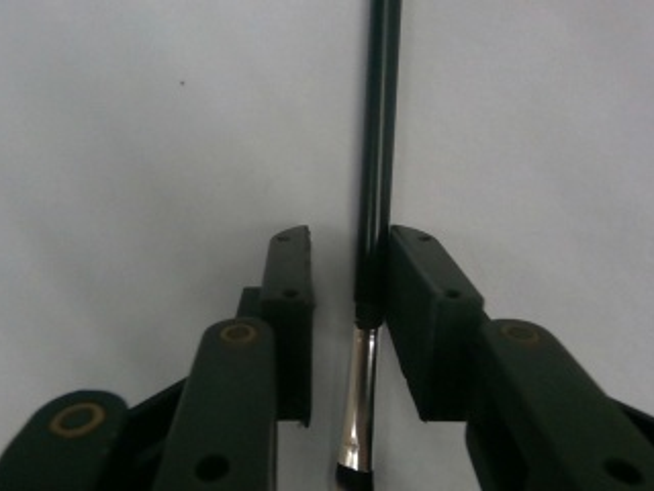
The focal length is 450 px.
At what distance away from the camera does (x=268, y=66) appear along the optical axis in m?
0.11

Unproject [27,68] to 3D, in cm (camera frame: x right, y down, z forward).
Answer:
(-7.4, -4.4, 10.6)

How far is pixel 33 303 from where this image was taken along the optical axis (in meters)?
0.11

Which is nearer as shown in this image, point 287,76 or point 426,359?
point 426,359

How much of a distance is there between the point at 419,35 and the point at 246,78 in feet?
0.14

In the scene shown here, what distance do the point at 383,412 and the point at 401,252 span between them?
49mm

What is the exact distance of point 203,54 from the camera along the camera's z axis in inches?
4.23

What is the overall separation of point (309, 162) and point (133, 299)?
0.183 ft

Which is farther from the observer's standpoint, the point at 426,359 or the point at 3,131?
the point at 3,131

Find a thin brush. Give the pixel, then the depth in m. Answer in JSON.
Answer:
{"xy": [377, 134], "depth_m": 0.107}

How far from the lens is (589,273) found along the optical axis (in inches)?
4.42

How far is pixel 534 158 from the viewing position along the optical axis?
11.1 centimetres

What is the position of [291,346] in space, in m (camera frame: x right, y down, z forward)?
(-0.006, 0.016, 0.072)

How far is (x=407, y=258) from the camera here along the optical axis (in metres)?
0.08

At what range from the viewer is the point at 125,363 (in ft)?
0.36

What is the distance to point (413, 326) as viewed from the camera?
0.08 metres

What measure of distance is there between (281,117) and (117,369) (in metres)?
0.08
